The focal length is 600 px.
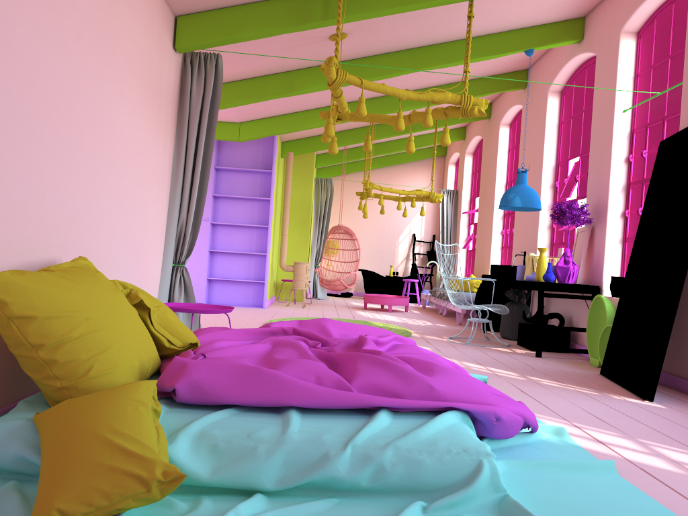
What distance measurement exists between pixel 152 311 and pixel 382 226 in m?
12.8

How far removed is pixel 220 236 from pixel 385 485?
847 centimetres

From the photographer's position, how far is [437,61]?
24.1 feet

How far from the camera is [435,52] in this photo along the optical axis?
733 centimetres

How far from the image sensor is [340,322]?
4004 millimetres

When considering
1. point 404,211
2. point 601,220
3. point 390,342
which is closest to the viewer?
point 390,342

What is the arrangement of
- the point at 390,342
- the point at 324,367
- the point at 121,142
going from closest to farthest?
the point at 324,367 < the point at 390,342 < the point at 121,142

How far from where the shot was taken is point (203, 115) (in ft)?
18.0

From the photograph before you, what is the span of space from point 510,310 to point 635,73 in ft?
10.5

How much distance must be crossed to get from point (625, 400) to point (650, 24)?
13.5 feet

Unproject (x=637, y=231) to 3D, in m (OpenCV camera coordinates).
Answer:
(2.72, -0.31, 5.51)

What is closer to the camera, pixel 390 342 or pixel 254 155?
pixel 390 342

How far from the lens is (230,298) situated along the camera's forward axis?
10305 mm

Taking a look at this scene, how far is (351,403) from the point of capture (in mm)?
2555

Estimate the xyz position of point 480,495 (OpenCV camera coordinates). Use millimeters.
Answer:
(513, 865, 2235)

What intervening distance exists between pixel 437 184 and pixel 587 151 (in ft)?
26.8

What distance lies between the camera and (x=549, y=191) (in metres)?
8.53

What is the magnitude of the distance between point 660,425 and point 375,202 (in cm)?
1223

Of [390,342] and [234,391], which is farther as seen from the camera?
[390,342]

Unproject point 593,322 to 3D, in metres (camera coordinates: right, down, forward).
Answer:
(2.62, 0.60, 6.24)

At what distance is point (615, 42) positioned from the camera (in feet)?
21.5

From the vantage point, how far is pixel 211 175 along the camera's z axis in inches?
395

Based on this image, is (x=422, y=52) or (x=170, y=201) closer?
(x=170, y=201)
